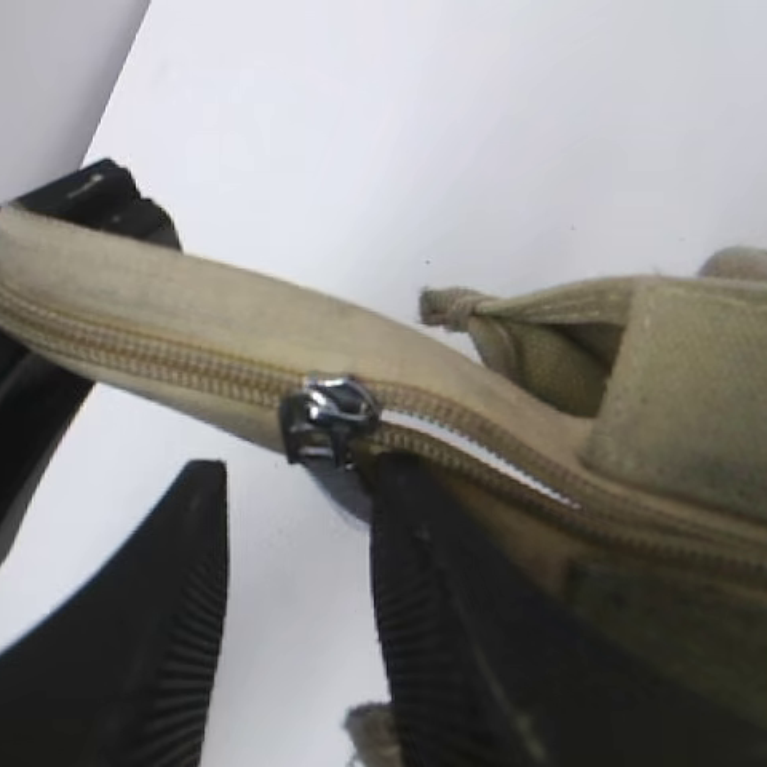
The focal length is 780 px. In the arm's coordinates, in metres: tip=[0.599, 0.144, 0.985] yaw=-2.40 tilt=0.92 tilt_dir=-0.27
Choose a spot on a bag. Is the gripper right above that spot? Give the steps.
Bag: pixel (659, 483)
Spot straight below the gripper: (622, 570)
Error right in the image ≈ 0.047 m
Error up in the image ≈ 0.004 m
Image right, in the arm's axes = (cos(yaw), sin(yaw)) = (cos(-2.40), sin(-2.40)) = (-0.737, -0.675)
Image up, in the arm's axes = (-sin(yaw), cos(yaw)) = (0.675, -0.737)
Move = error right · image right + error up · image up = 0.047 · (-0.737, -0.675) + 0.004 · (0.675, -0.737) = (-0.032, -0.035) m
New position = tip + move = (0.599, 0.144) + (-0.032, -0.035) = (0.567, 0.109) m
Length of the move = √((-0.032)² + (-0.035)²) = 0.047 m
Lined up (within 0.02 m)? 0.047 ≥ 0.02, so no
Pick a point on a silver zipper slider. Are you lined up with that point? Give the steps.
Silver zipper slider: pixel (325, 416)
Spot straight below the gripper: (622, 570)
Error right in the image ≈ 0.011 m, ignoring height (the point only appears left of the landing spot because of the viewpoint)
Error up in the image ≈ 0.013 m
Image right, in the arm's axes = (cos(yaw), sin(yaw)) = (cos(-2.40), sin(-2.40)) = (-0.737, -0.675)
Image up, in the arm's axes = (-sin(yaw), cos(yaw)) = (0.675, -0.737)
Move = error right · image right + error up · image up = 0.011 · (-0.737, -0.675) + 0.013 · (0.675, -0.737) = (0.001, -0.017) m
New position = tip + move = (0.599, 0.144) + (0.001, -0.017) = (0.600, 0.127) m
Length of the move = √(0.001² + (-0.017)²) = 0.017 m
Lined up (within 0.02 m)? 0.017 < 0.02, so yes
